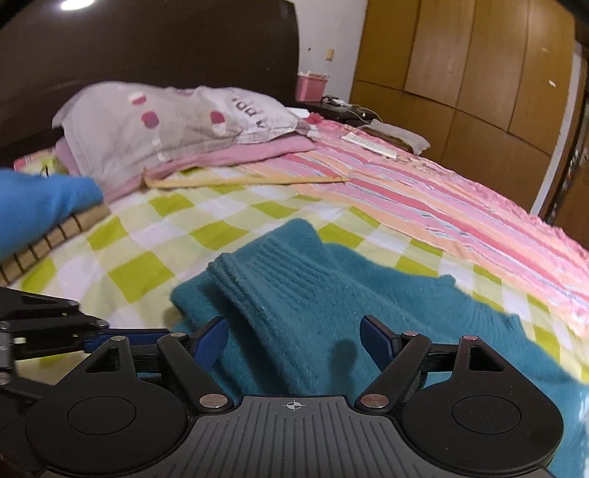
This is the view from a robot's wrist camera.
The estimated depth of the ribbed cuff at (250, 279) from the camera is 0.162 meters.
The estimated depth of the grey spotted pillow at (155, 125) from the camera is 0.398 meters.
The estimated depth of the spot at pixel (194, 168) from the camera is 0.486 meters.
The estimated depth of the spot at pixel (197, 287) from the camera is 0.178 meters.
